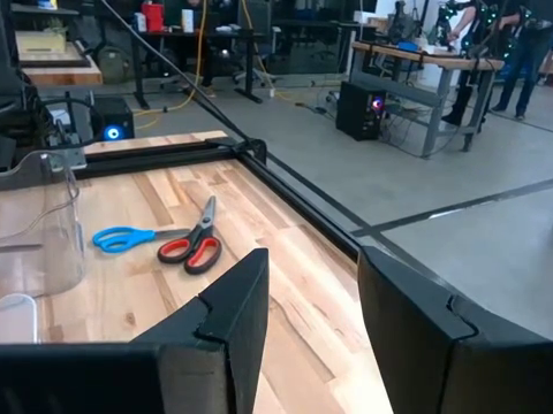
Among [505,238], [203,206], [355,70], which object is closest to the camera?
[203,206]

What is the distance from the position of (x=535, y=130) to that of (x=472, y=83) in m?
1.810

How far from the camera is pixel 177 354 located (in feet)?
0.125

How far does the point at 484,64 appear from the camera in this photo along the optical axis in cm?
307.5

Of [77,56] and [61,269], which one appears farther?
[77,56]

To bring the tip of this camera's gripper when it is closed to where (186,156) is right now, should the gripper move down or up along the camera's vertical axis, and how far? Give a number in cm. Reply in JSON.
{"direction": "up", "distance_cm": 11.7}

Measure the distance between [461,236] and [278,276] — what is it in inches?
82.19

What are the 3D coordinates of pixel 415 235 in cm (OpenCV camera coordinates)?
(82.5, 16.7, 220.7)

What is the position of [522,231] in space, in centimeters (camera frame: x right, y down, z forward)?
(155.3, 15.6, 231.4)

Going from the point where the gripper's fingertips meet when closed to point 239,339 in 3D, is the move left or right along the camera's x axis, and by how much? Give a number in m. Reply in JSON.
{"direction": "left", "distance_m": 0.020}

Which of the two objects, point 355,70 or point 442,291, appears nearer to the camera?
point 442,291

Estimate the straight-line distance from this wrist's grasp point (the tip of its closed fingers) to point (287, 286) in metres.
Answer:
0.345

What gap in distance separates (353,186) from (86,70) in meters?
1.837

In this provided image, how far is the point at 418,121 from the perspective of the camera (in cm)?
337.0

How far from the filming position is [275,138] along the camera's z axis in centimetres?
356.3

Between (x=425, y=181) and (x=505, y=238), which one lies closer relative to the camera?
(x=505, y=238)

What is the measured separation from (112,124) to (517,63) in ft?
13.832

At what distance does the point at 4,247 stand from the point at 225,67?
4875 mm

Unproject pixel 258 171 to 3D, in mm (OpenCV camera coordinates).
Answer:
(-33, -66, 713)

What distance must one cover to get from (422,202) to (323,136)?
56.01 inches

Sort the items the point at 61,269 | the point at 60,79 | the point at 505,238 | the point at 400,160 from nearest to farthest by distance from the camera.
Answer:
1. the point at 61,269
2. the point at 60,79
3. the point at 505,238
4. the point at 400,160

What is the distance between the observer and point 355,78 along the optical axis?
375.2 cm

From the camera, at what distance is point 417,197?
2641mm

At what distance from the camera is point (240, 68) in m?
4.957

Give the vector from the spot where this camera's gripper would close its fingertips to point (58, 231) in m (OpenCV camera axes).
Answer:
(-0.234, 0.007, 0.275)

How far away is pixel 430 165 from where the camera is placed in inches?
125.70

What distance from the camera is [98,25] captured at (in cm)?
435.6
